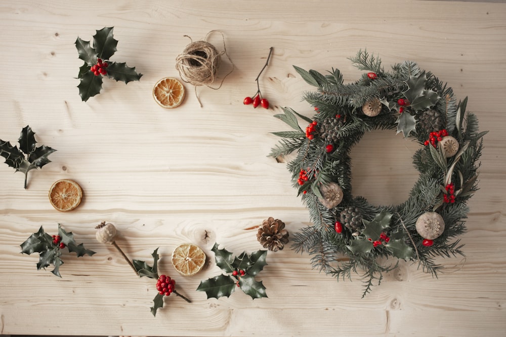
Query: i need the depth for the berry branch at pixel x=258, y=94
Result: 67.7 centimetres
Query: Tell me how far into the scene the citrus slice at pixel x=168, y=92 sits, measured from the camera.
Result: 66.9 centimetres
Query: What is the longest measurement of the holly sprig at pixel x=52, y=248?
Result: 11.3 centimetres
